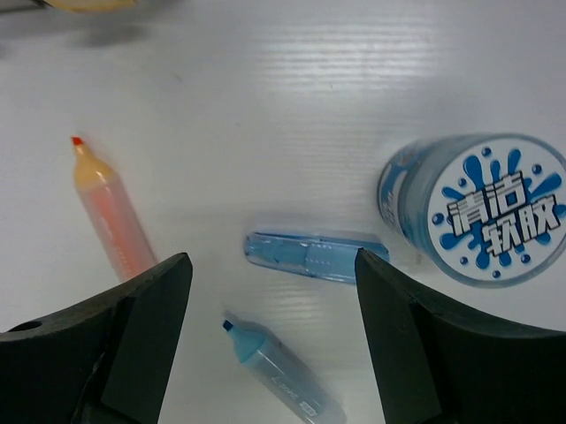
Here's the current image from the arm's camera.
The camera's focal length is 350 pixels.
How far is it from the fingertips to the orange marker at pixel (99, 185)? Tell me briefly. -> Straight-line range from the fingertips to the orange marker at pixel (99, 185): 4.6 inches.
How far is it from the fingertips to the bluish jar at pixel (476, 200)? Tell me briefly. -> Straight-line range from the fingertips to the bluish jar at pixel (476, 200): 3.3 inches.
How far is it from the fingertips to the blue marker at pixel (262, 355)? Tell me briefly. -> Straight-line range from the fingertips to the blue marker at pixel (262, 355): 3.7 inches.
